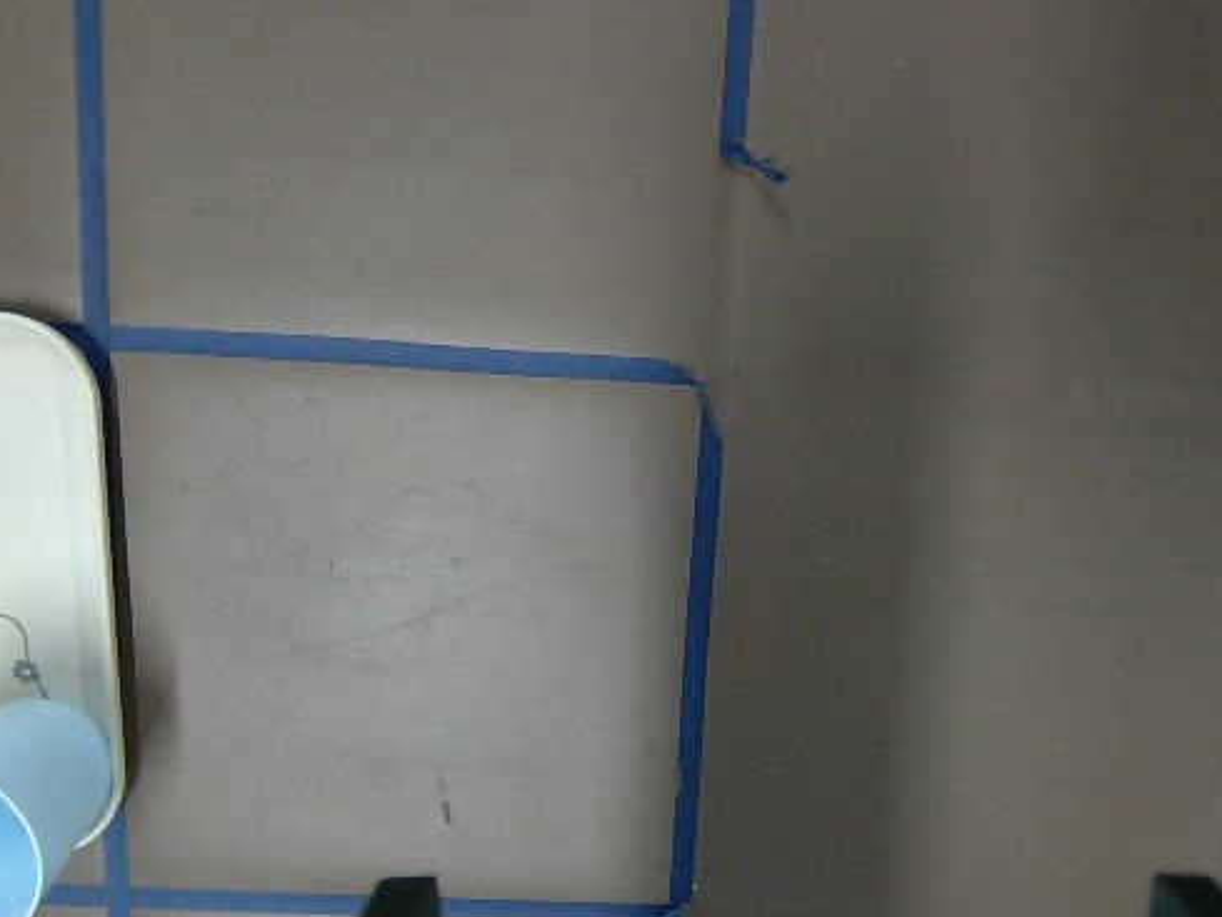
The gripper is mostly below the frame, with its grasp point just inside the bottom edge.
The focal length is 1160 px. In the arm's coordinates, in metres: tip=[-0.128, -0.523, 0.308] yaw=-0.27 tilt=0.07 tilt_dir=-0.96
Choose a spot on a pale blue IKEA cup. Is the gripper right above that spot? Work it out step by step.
Pale blue IKEA cup: at (6, 788)
Spot straight below the gripper: (710, 503)
Error right in the picture ≈ -0.247 m
Error up in the picture ≈ -0.077 m
Picture right, in the arm's axes = (cos(yaw), sin(yaw)) = (cos(-0.27), sin(-0.27)) = (0.964, -0.267)
Picture up, in the arm's axes = (-sin(yaw), cos(yaw)) = (0.267, 0.964)
Move = error right × picture right + error up × picture up = -0.247 × (0.964, -0.267) + (-0.077) × (0.267, 0.964) = (-0.259, -0.008) m
New position = tip + move = (-0.128, -0.523) + (-0.259, -0.008) = (-0.387, -0.531) m
Length of the move = √((-0.259)² + (-0.008)²) = 0.259 m
Lined up (within 0.02 m)? 0.259 ≥ 0.02, so no
